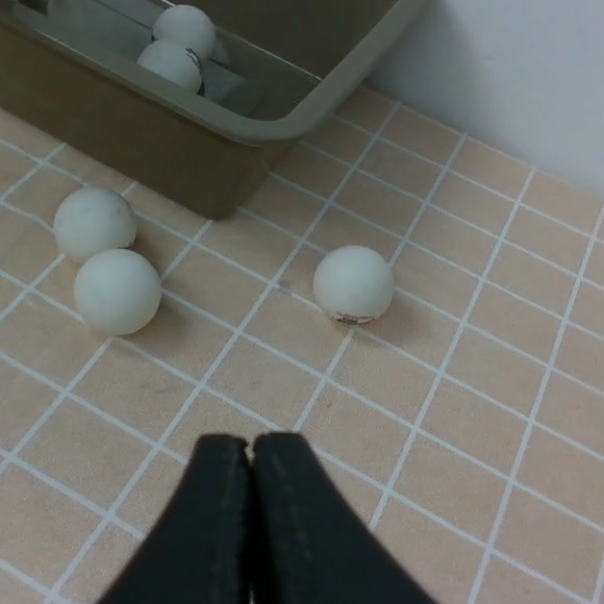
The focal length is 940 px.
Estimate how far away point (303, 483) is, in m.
0.10
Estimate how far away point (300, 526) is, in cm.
9.0
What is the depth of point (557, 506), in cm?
42.9
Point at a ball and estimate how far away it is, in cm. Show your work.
Position in the image: (354, 279)
Edges: (312, 285), (393, 285)
Size in the image = 393 - 312 = 81 px
Physical size: about 3.9 cm
Depth = focal length * physical size / size in the image = 940 * 3.9 / 81 = 45.3 cm
